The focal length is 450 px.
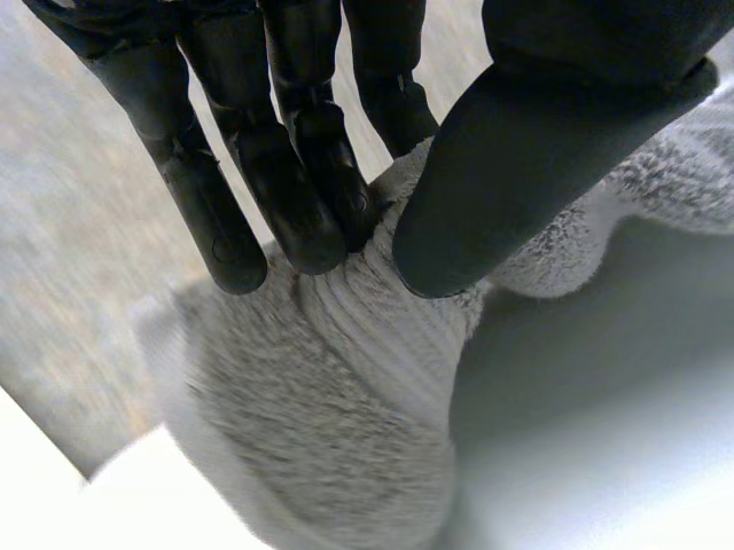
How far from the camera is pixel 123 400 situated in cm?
58.3

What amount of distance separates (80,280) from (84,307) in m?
0.035

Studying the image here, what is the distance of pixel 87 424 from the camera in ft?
1.885

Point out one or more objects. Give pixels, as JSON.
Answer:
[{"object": "bunched towel", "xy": [344, 378]}]

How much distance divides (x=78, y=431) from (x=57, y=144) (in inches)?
14.02

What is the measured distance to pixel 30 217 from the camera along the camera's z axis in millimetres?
518

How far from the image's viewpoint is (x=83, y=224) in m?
0.535

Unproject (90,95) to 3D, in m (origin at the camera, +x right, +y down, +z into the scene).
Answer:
(-0.321, -0.212, 0.515)

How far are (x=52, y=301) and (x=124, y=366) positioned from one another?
0.115 metres

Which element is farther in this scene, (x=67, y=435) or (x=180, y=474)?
(x=67, y=435)

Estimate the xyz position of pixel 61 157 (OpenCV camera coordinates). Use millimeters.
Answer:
(-356, -141, 517)

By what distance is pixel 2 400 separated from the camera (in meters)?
0.519

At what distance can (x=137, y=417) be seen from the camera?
592 millimetres

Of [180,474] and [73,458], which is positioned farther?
[73,458]

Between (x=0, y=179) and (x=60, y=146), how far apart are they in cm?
7.3

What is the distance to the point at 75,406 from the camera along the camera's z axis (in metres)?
0.566

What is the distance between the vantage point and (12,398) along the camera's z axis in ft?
1.757
